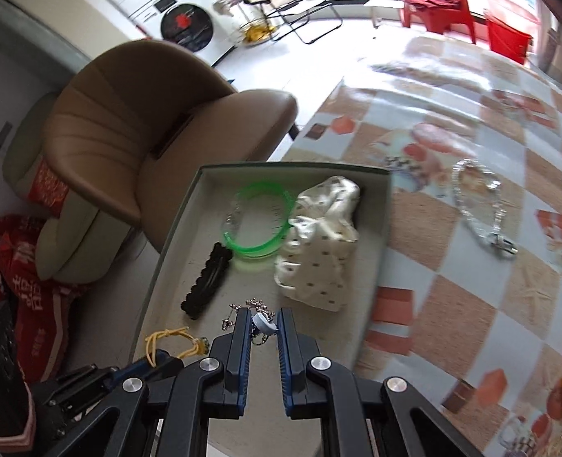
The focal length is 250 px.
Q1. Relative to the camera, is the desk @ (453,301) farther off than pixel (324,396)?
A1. Yes

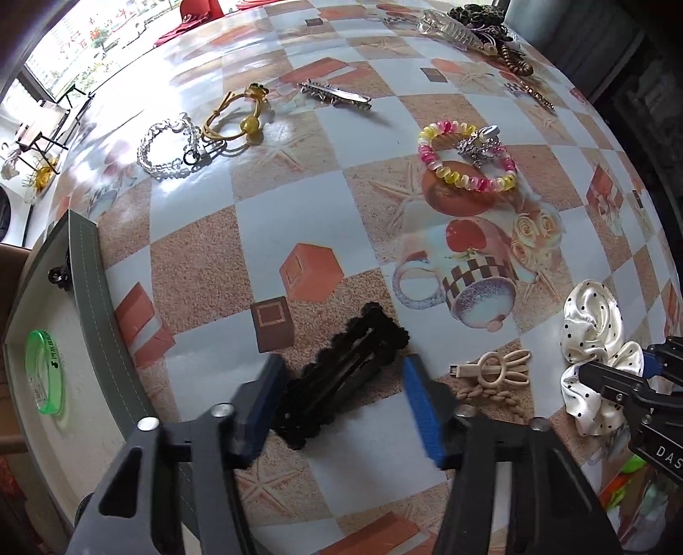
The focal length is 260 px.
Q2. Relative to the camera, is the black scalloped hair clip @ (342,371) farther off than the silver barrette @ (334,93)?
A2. No

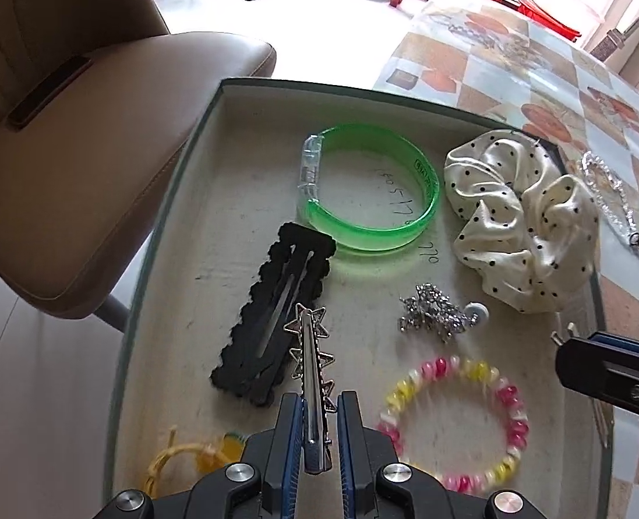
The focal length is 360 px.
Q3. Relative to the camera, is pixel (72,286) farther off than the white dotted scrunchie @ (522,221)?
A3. Yes

